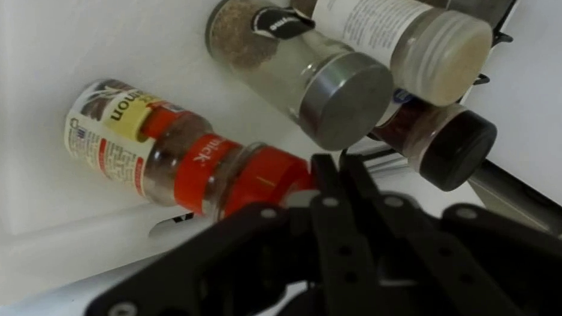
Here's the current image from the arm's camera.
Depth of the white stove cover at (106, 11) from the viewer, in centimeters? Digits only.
19
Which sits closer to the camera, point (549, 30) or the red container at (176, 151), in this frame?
red container at (176, 151)
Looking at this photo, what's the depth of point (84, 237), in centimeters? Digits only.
26
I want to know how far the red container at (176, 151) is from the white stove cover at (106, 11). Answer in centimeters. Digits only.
7
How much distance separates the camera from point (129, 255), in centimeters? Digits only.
30
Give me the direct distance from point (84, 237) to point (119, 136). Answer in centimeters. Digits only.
11
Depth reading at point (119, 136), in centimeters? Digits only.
19
